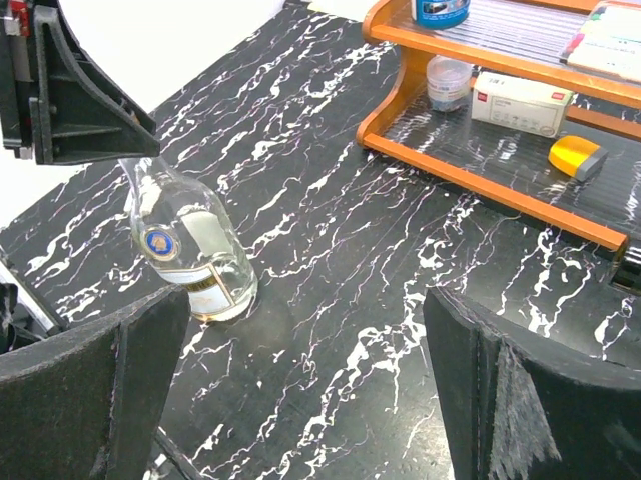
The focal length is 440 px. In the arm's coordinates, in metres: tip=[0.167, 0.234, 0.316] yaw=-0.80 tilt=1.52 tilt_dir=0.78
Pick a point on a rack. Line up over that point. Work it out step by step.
Rack: at (513, 37)
Spot straight below the gripper: (389, 463)
Offset right in the image ~ 0.183 m
Offset up in the image ~ 0.370 m
Image right, in the arm's axes = (cos(yaw), sin(yaw)) = (cos(-0.80), sin(-0.80)) = (0.697, -0.717)
Image up, in the arm's axes = (-sin(yaw), cos(yaw)) = (0.717, 0.697)
Move = offset right * image right + offset up * image up = 0.183 * (0.697, -0.717) + 0.370 * (0.717, 0.697) = (0.393, 0.127) m
New position = tip + move = (0.167, 0.234) + (0.393, 0.127) = (0.560, 0.361) m
Distance to move = sqrt(0.393**2 + 0.127**2) = 0.413 m
Lined up before moving (within 0.02 m)? 0.413 >= 0.02, so no
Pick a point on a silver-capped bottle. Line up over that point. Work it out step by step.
Silver-capped bottle: at (182, 230)
Spot straight below the gripper: (389, 463)
Offset right in the image ~ -0.149 m
Offset up in the image ~ 0.165 m
Image right, in the arm's axes = (cos(yaw), sin(yaw)) = (cos(-0.80), sin(-0.80)) = (0.697, -0.717)
Image up, in the arm's axes = (-sin(yaw), cos(yaw)) = (0.717, 0.697)
Move = offset right * image right + offset up * image up = -0.149 * (0.697, -0.717) + 0.165 * (0.717, 0.697) = (0.014, 0.222) m
New position = tip + move = (0.167, 0.234) + (0.014, 0.222) = (0.181, 0.456) m
Distance to move = sqrt(0.014**2 + 0.222**2) = 0.222 m
Lined up before moving (within 0.02 m)? 0.222 >= 0.02, so no
